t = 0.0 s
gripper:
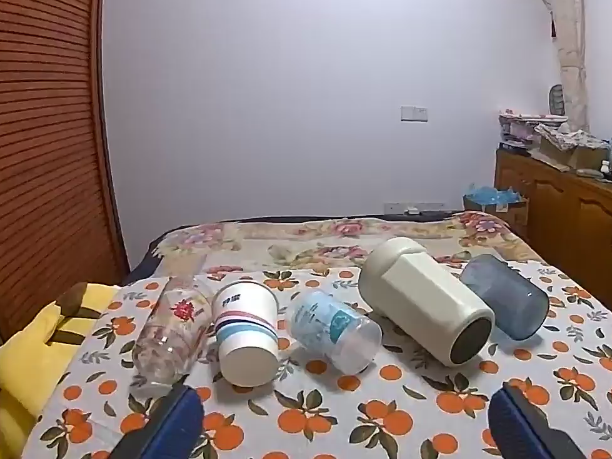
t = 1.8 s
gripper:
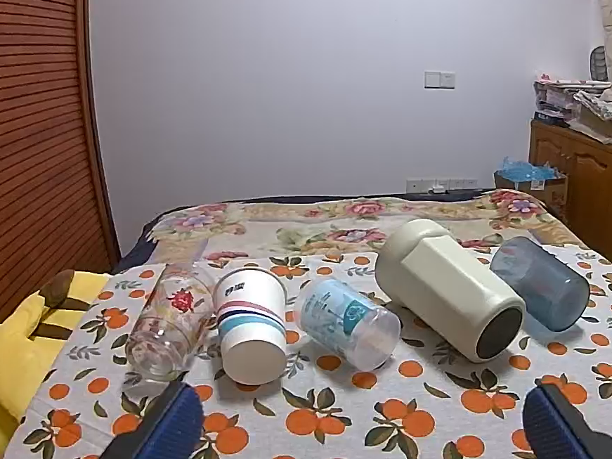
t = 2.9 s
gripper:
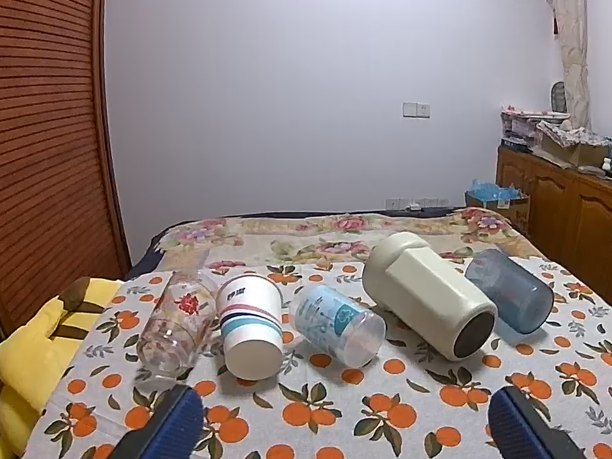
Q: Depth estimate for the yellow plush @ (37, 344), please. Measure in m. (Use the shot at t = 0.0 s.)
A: 0.445m
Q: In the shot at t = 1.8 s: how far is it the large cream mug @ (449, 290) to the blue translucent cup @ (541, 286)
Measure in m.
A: 0.109m
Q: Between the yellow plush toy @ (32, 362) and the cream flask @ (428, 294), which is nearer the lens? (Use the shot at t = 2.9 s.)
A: The cream flask
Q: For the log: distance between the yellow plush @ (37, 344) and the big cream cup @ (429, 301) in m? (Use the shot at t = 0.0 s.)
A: 0.568m
